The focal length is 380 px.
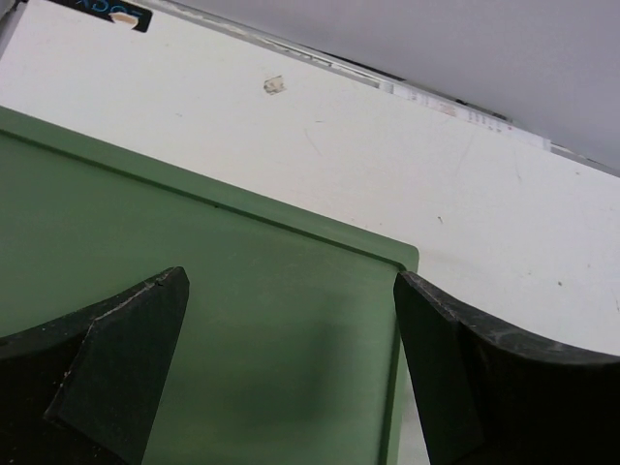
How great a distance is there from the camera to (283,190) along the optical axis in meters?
0.425

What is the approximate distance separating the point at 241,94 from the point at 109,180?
325mm

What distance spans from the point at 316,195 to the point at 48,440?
1.244ft

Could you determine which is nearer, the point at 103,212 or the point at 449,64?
the point at 103,212

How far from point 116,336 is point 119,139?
13.31 inches

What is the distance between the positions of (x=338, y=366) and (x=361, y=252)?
0.173 ft

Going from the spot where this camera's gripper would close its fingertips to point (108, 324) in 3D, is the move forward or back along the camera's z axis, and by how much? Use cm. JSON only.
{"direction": "back", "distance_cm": 5.6}

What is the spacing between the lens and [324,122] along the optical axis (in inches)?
18.51

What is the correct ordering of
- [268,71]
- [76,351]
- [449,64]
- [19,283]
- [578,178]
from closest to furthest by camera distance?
1. [76,351]
2. [19,283]
3. [268,71]
4. [449,64]
5. [578,178]

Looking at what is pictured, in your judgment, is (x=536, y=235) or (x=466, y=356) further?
(x=536, y=235)

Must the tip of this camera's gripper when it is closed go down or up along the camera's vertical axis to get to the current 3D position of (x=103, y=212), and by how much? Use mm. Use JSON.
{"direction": "up", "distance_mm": 26}

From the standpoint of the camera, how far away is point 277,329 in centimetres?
16.0

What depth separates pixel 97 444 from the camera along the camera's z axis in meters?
0.089

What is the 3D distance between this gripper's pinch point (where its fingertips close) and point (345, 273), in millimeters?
37

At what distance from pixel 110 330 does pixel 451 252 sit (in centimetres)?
45.0

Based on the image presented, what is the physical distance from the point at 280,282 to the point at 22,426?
0.107 metres

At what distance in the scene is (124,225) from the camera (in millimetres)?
150

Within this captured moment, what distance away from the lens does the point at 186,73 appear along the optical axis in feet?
1.400

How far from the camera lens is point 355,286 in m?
0.176

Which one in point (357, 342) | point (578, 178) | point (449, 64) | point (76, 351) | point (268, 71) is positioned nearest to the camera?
point (76, 351)

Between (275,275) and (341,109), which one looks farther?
(341,109)

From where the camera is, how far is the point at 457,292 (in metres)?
0.463

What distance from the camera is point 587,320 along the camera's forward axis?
1.712 ft

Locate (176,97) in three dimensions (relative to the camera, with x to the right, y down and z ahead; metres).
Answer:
(-0.138, -0.152, 0.415)

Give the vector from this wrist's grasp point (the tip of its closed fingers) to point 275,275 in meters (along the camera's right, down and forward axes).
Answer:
(-0.006, 0.000, 0.016)

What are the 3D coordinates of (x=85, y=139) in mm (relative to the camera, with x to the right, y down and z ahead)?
(-86, -39, 150)

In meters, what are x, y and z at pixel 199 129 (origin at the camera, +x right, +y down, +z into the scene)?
(-0.113, -0.116, 0.413)
